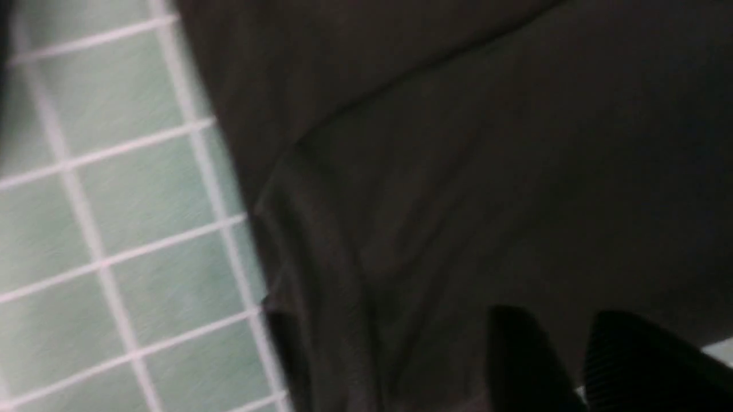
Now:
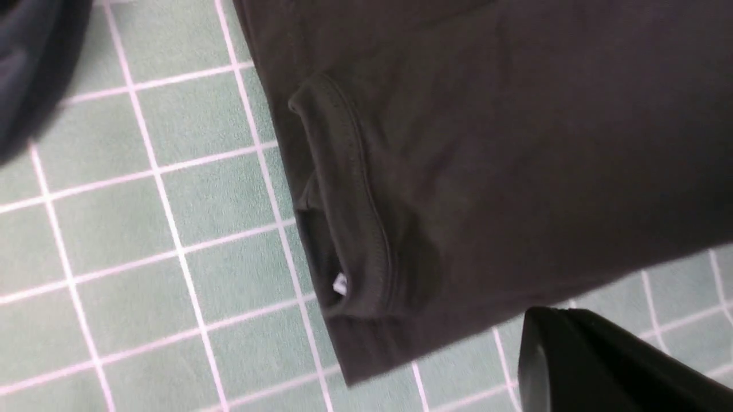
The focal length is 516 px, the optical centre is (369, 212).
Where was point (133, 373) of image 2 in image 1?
out of view
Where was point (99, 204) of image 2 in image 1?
[44, 302]
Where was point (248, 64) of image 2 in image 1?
[209, 122]
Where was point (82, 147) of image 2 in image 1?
[15, 239]
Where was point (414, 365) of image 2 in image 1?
out of view
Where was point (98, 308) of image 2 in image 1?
out of view
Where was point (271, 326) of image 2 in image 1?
out of view
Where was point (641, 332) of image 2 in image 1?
hidden
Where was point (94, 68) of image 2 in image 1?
[17, 143]
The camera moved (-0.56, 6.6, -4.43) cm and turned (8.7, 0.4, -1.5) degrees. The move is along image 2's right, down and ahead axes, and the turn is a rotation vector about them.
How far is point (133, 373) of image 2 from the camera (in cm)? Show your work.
Match in image 1: out of view, so can't triangulate
Estimated depth ≈ 24.5 cm
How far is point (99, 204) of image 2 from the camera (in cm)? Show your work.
Match in image 1: (44, 302)
Lens distortion: small
Without the rotation = (44, 302) rotated by (-8.7, -0.4, 1.5) degrees = (23, 377)
Parallax in y = 377 − 204 = 173 px
Pixels from centre = 377 − 212 = 165 px
Depth = (focal length × move down − pixels from centre × move ahead) / parallax = (516 × 6.6 − 165 × (-4.43)) / 173 = (3405.6 − (-730.95)) / 173 = 4136.55 / 173 = 23.9 cm
